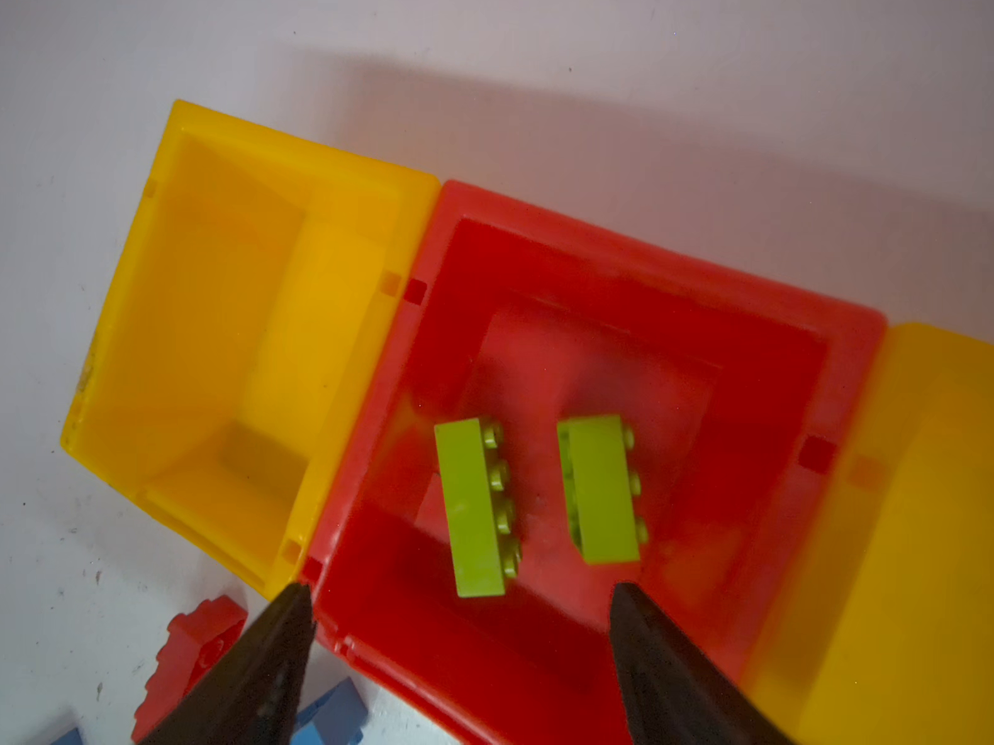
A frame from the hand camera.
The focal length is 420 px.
Tell me: the yellow bin at (258, 285) or the lime green lego at (480, 515), which is nearer the camera?
lime green lego
How long is it, the yellow bin at (258, 285), in centimetres? Just the number.
17.7
